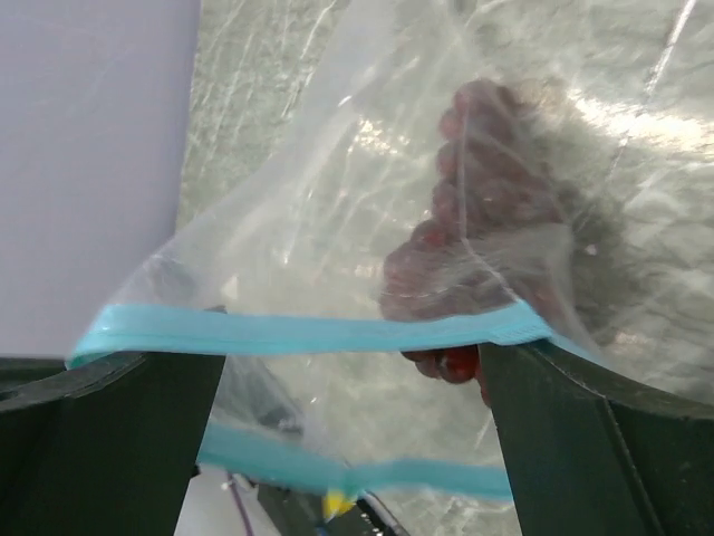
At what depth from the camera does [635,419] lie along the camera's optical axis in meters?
0.062

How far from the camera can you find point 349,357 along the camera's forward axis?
37.0 centimetres

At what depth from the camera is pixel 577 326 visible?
0.228 meters

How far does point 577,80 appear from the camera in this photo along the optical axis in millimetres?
223

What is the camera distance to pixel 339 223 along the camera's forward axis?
36.2 cm

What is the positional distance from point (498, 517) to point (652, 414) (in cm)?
26.1

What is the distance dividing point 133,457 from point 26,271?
58.9cm

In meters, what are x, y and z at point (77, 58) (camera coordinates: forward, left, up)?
(0.485, 0.322, 0.232)

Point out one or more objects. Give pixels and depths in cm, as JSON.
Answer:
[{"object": "zipper", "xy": [314, 331], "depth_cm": 11.4}]

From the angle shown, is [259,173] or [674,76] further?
[259,173]

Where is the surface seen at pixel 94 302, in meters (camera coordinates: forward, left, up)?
(0.617, 0.385, -0.052)

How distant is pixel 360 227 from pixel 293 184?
0.097m

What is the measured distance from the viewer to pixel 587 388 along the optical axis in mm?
81

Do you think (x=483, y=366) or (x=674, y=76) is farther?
(x=674, y=76)

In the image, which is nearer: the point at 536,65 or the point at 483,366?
the point at 483,366

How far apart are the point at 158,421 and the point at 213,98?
1.583ft

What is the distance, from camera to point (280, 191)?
1.379 ft

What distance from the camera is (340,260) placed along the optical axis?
1.188ft
